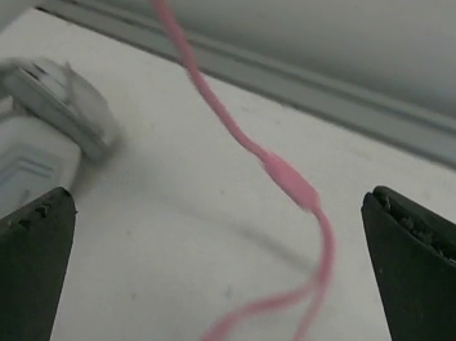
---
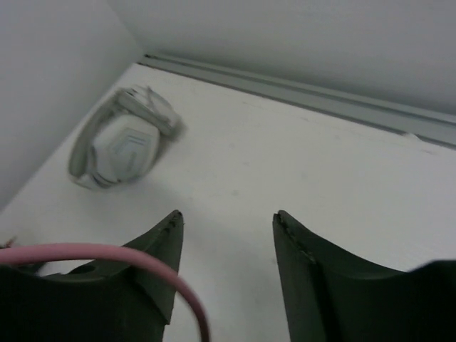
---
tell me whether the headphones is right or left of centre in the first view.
left
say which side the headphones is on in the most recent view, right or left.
left
